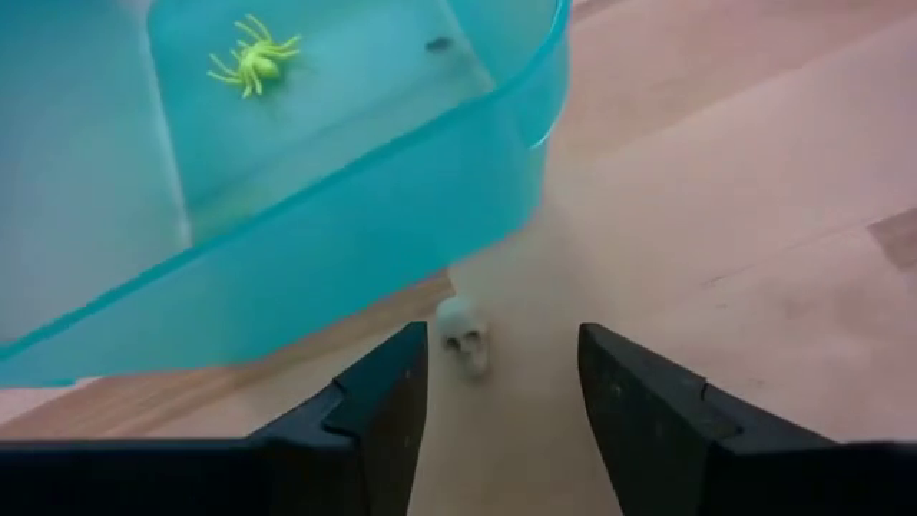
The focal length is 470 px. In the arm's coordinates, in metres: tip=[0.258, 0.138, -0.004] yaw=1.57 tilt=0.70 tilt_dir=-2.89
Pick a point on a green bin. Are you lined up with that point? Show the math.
Green bin: pixel (331, 244)
Spot straight below the gripper: (509, 348)
Error right in the picture ≈ -0.026 m
Error up in the picture ≈ 0.012 m
Picture right, in the arm's axes = (cos(yaw), sin(yaw)) = (cos(1.57), sin(1.57)) = (0.001, 1.000)
Picture up, in the arm's axes = (-sin(yaw), cos(yaw)) = (-1.000, 0.001)
Move = error right × picture right + error up × picture up = -0.026 × (0.001, 1.000) + 0.012 × (-1.000, 0.001) = (-0.012, -0.026) m
Goal = tip + move = (0.258, 0.138) + (-0.012, -0.026) = (0.246, 0.112) m
Distance to move = √((-0.012)² + (-0.026)²) = 0.029 m
Lined up (within 0.02 m)? 0.029 ≥ 0.02, so no
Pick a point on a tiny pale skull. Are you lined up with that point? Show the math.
Tiny pale skull: pixel (462, 337)
Spot straight below the gripper: (509, 348)
Error right in the picture ≈ -0.012 m
Error up in the picture ≈ 0.003 m
Picture right, in the arm's axes = (cos(yaw), sin(yaw)) = (cos(1.57), sin(1.57)) = (0.001, 1.000)
Picture up, in the arm's axes = (-sin(yaw), cos(yaw)) = (-1.000, 0.001)
Move = error right × picture right + error up × picture up = -0.012 × (0.001, 1.000) + 0.003 × (-1.000, 0.001) = (-0.003, -0.012) m
Goal = tip + move = (0.258, 0.138) + (-0.003, -0.012) = (0.255, 0.126) m
Distance to move = √((-0.003)² + (-0.012)²) = 0.012 m
Lined up (within 0.02 m)? 0.012 < 0.02, so yes
